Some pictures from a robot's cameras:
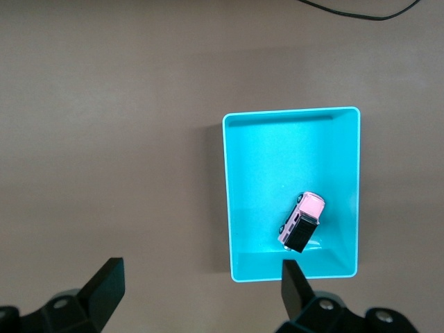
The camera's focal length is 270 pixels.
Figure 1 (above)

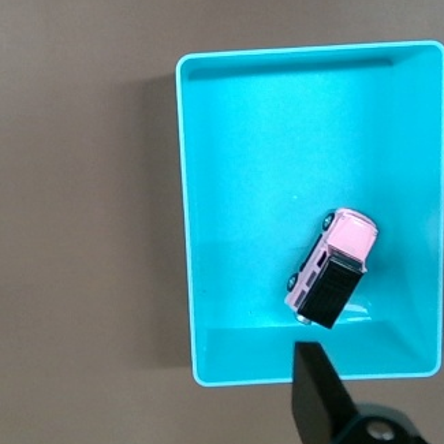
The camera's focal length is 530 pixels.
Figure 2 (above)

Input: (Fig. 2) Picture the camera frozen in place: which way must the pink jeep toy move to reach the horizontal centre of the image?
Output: left
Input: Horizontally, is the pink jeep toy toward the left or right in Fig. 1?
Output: right
